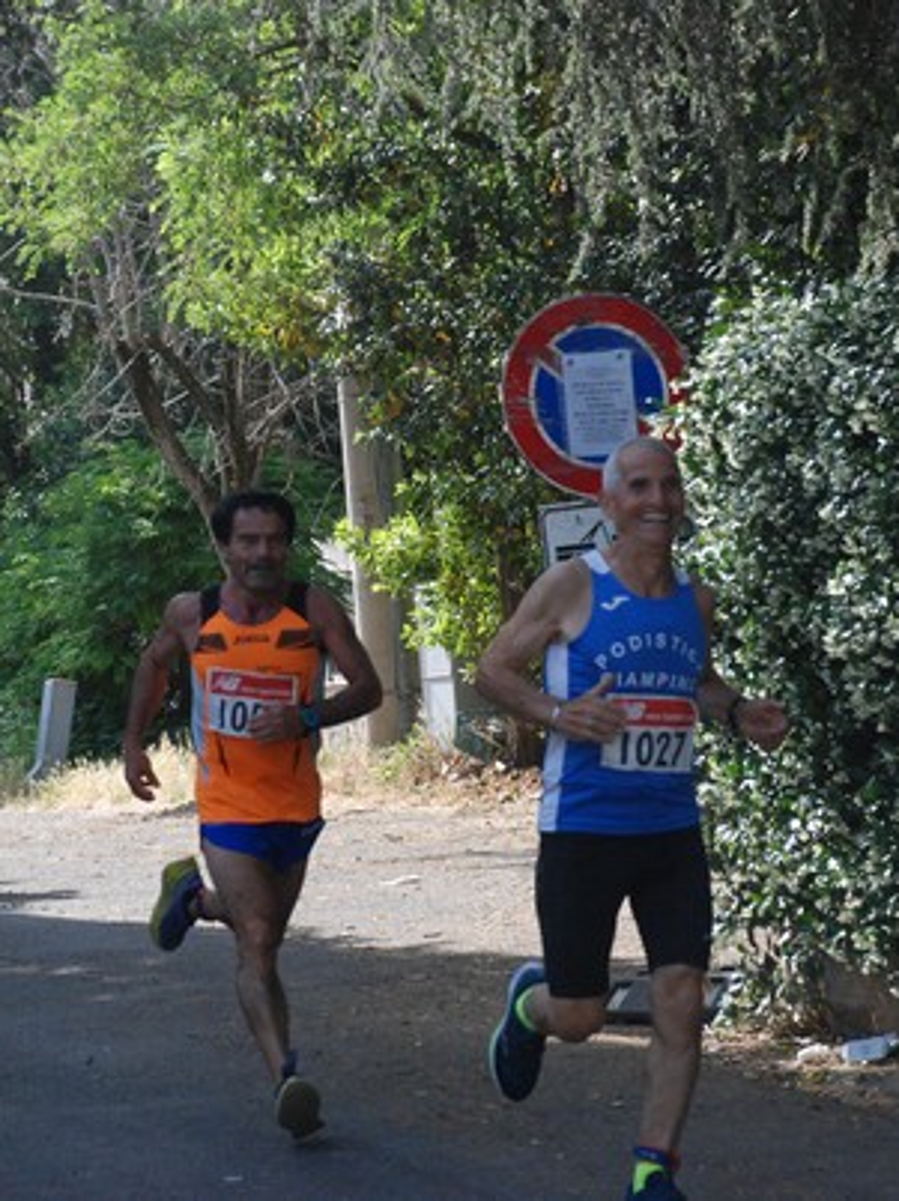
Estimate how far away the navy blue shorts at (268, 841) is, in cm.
825.8
